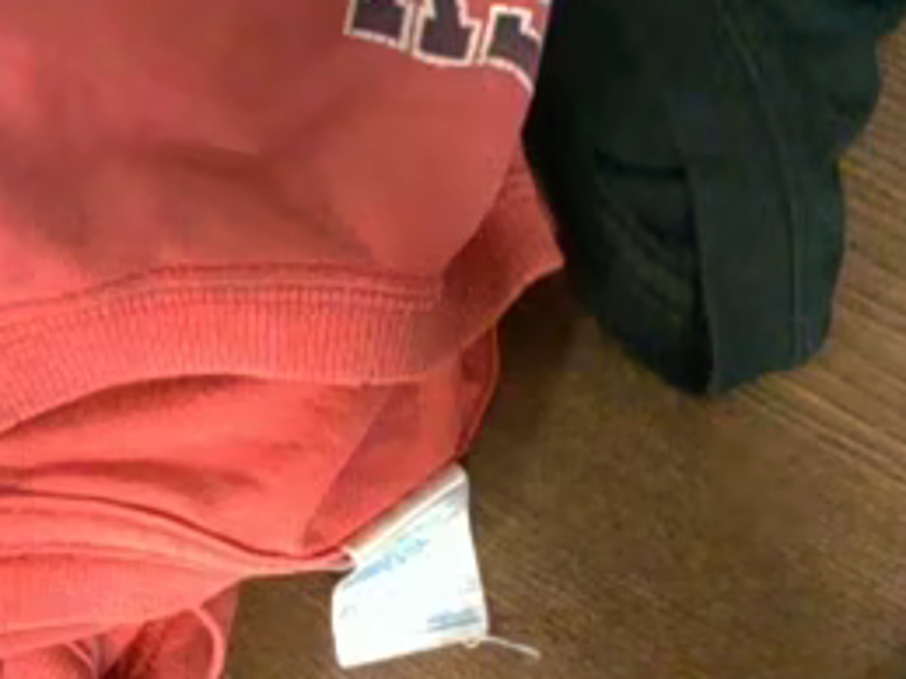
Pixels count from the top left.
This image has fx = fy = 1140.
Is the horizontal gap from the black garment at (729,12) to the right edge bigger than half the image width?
No
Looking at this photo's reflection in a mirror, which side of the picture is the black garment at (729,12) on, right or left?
Left
